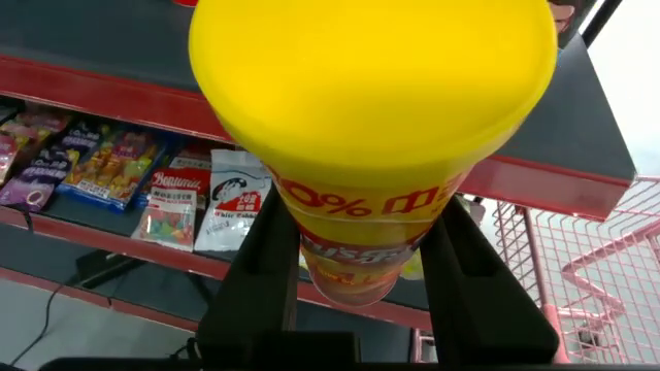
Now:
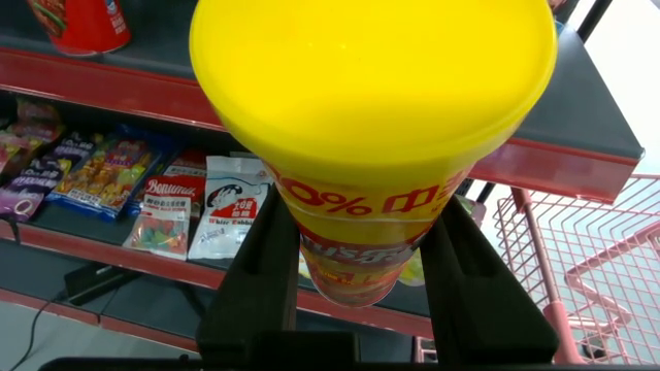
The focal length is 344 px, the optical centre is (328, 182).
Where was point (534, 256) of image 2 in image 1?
[531, 254]
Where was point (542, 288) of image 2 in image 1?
[538, 285]
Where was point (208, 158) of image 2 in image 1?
[213, 151]
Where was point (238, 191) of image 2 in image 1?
[243, 184]
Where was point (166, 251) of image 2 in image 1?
[173, 243]
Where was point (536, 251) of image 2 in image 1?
[532, 250]
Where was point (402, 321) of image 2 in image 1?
[401, 313]
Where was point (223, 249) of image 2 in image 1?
[228, 242]
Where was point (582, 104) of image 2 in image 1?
[580, 121]
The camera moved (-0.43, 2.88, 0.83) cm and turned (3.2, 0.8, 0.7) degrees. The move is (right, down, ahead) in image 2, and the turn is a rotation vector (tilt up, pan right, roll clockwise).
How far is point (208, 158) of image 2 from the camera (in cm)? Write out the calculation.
Same point in image 1: (213, 151)
Lens distortion: small
With the camera's turn undone = (213, 151) rotated by (-3.2, -0.8, -0.7) degrees = (208, 172)
Parallax in y = 172 - 158 = 14 px
Pixels from centre = 172 - 182 = -10 px
Depth = (focal length * move down - pixels from centre * move ahead) / parallax = (344 * 2.88 - (-10) * 0.83) / 14 = (990.72 - (-8.3)) / 14 = 999.02 / 14 = 71.4 cm
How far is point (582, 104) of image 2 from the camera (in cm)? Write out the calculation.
Same point in image 1: (580, 121)
Lens distortion: small
With the camera's turn undone = (580, 121) rotated by (-3.2, -0.8, -0.7) degrees = (570, 138)
Parallax in y = 138 - 104 = 34 px
Pixels from centre = 138 - 182 = -44 px
Depth = (focal length * move down - pixels from centre * move ahead) / parallax = (344 * 2.88 - (-44) * 0.83) / 34 = (990.72 - (-36.52)) / 34 = 1027.24 / 34 = 30.2 cm
